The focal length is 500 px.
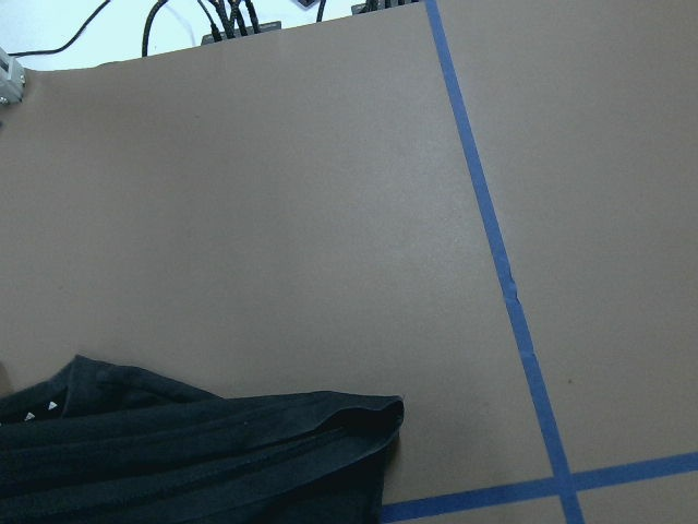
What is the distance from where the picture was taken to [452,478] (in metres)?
0.306

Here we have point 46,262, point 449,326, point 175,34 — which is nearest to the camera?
point 449,326

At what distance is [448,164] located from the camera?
38.8 cm

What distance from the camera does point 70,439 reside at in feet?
1.099

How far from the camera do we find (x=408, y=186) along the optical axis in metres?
0.385

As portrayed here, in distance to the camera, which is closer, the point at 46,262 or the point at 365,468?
the point at 365,468

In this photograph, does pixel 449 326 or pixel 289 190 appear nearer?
pixel 449 326

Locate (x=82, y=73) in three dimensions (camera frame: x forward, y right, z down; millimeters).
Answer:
(457, -244, -170)

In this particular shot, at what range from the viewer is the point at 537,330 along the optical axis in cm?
33.4

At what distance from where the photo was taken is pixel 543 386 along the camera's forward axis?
321 mm

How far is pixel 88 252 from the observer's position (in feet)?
1.281

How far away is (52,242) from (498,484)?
0.368 m

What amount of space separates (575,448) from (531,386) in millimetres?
42

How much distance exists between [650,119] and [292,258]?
293mm

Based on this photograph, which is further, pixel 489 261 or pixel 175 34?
pixel 175 34

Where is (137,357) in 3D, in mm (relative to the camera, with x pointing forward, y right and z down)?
(355, -150, 68)

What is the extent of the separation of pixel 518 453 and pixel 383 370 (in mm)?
96

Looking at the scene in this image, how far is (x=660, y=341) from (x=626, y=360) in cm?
2.6

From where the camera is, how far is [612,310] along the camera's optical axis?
33.4 cm

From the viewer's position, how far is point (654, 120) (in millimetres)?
385

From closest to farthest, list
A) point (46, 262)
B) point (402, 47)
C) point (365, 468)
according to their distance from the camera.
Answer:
point (365, 468) → point (46, 262) → point (402, 47)

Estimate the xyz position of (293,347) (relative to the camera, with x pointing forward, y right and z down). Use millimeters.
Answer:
(347, -39, 60)

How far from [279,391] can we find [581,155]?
28.0cm
